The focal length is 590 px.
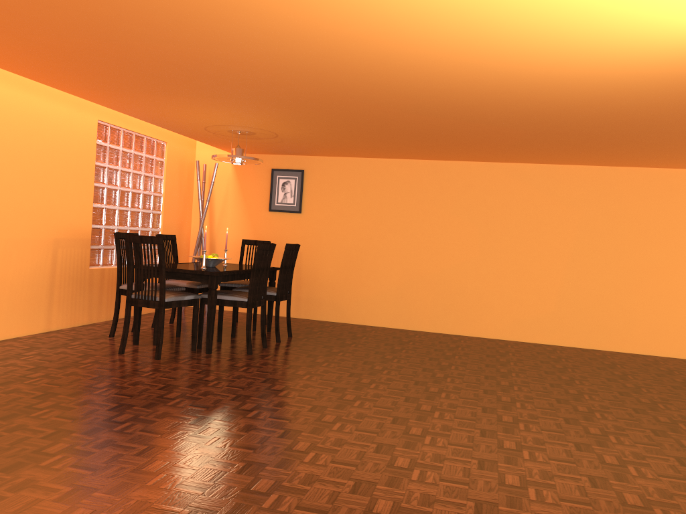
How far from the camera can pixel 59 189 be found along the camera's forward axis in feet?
15.0

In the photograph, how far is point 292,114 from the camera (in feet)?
13.6

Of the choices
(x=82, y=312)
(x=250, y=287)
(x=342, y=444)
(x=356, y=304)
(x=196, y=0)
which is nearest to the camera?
(x=196, y=0)

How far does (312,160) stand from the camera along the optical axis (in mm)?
6222

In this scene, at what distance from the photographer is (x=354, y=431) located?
8.84ft

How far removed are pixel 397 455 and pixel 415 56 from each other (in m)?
1.74

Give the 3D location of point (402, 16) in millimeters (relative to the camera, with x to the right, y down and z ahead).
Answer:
(222, -902, 2224)

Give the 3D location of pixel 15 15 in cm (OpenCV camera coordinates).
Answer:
(-138, -102, 251)

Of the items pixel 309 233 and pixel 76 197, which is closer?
pixel 76 197

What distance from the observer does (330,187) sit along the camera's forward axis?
20.3ft

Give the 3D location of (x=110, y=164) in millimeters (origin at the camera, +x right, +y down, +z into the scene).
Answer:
(-2015, -800, 5157)

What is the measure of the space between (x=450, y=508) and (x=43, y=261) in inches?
145

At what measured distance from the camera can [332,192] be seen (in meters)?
6.17

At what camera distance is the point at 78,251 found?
4.82m

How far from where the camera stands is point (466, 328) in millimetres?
5853

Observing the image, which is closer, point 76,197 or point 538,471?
point 538,471

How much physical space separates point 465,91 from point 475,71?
14.6 inches

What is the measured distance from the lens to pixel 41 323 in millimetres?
4486

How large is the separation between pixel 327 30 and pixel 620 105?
182 centimetres

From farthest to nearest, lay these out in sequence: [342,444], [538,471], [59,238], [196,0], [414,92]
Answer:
[59,238]
[414,92]
[342,444]
[538,471]
[196,0]

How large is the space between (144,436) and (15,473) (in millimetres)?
526

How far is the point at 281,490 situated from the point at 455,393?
1752 millimetres

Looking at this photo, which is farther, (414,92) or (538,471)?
(414,92)
